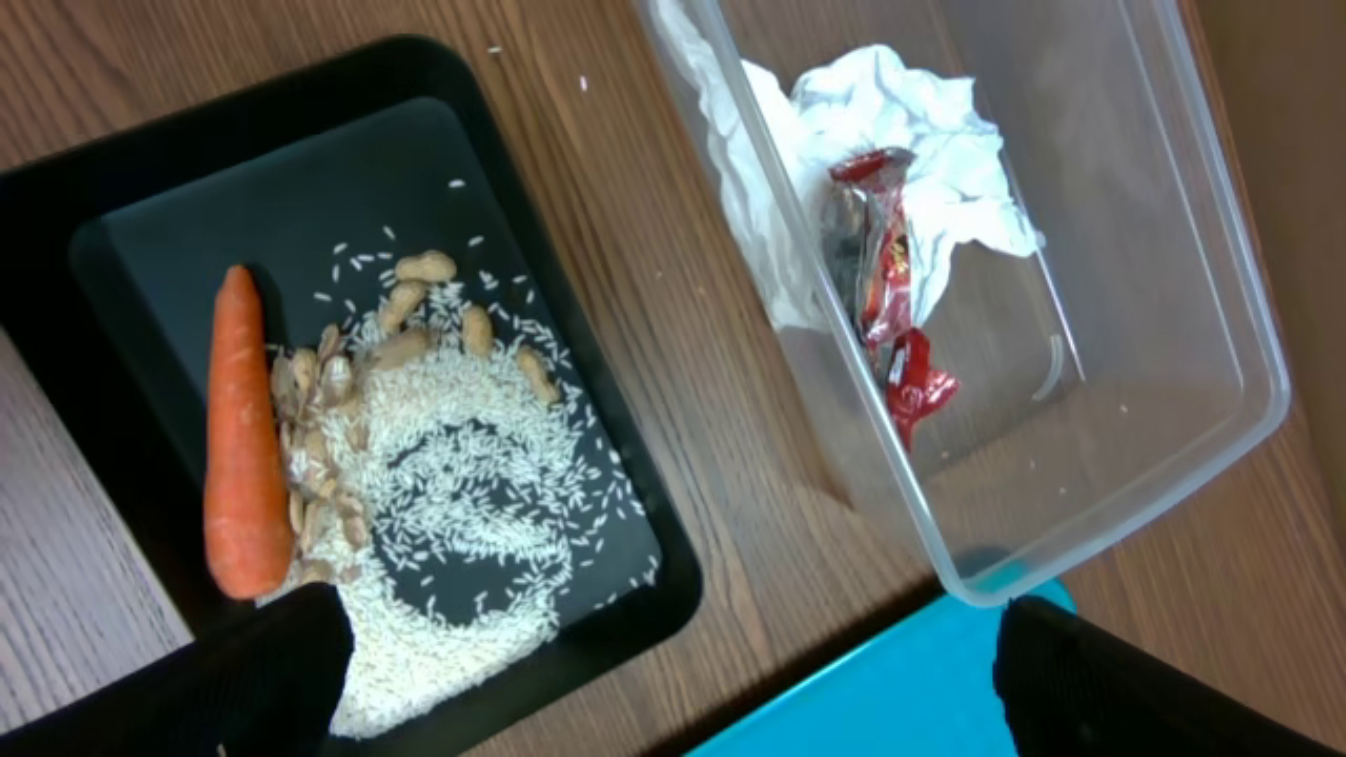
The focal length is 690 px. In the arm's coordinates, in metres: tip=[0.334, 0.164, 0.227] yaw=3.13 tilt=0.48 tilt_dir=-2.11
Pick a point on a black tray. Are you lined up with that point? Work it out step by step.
Black tray: pixel (129, 400)
Spot straight below the gripper: (546, 429)
Error right in the picture ~ -0.169 m
Error up in the picture ~ 0.014 m
Picture right, in the arm's axes = (cos(yaw), sin(yaw)) = (cos(3.13), sin(3.13)) = (-1.000, 0.012)
Picture up, in the arm's axes = (-sin(yaw), cos(yaw)) = (-0.012, -1.000)
Move = error right * picture right + error up * picture up = -0.169 * (-1.000, 0.012) + 0.014 * (-0.012, -1.000) = (0.169, -0.016) m
Goal = tip + move = (0.334, 0.164) + (0.169, -0.016) = (0.503, 0.148) m
Distance to move = sqrt(0.169**2 + (-0.016)**2) = 0.170 m
Lined up (within 0.02 m)? 0.170 >= 0.02, so no
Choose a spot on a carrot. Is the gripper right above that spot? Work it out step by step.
Carrot: pixel (249, 537)
Spot straight below the gripper: (546, 429)
Error right in the picture ~ -0.118 m
Error up in the picture ~ -0.039 m
Picture right, in the arm's axes = (cos(yaw), sin(yaw)) = (cos(3.13), sin(3.13)) = (-1.000, 0.012)
Picture up, in the arm's axes = (-sin(yaw), cos(yaw)) = (-0.012, -1.000)
Move = error right * picture right + error up * picture up = -0.118 * (-1.000, 0.012) + (-0.039) * (-0.012, -1.000) = (0.118, 0.038) m
Goal = tip + move = (0.334, 0.164) + (0.118, 0.038) = (0.452, 0.202) m
Distance to move = sqrt(0.118**2 + 0.038**2) = 0.124 m
Lined up (within 0.02 m)? 0.124 >= 0.02, so no
